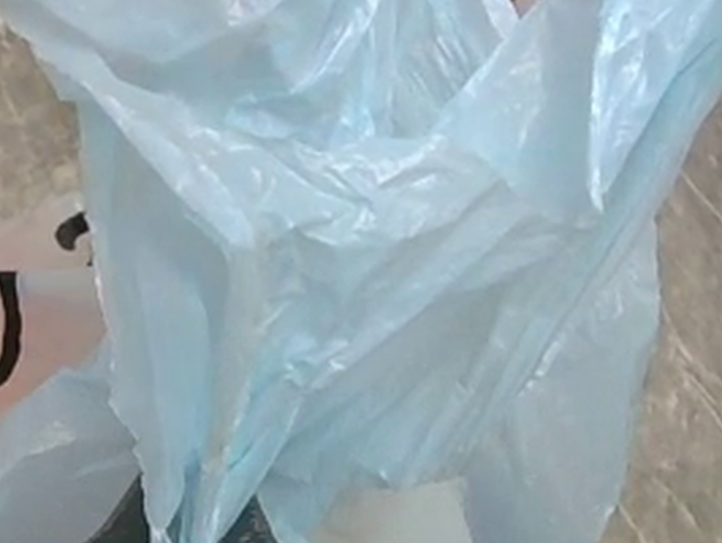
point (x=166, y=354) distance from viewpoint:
11.3 cm
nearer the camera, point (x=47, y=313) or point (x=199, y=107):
Point (x=199, y=107)
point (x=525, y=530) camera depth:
28.8 cm
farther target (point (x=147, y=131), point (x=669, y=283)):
Point (x=669, y=283)
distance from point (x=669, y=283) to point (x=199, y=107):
49.3 cm
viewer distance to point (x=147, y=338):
11.3 cm
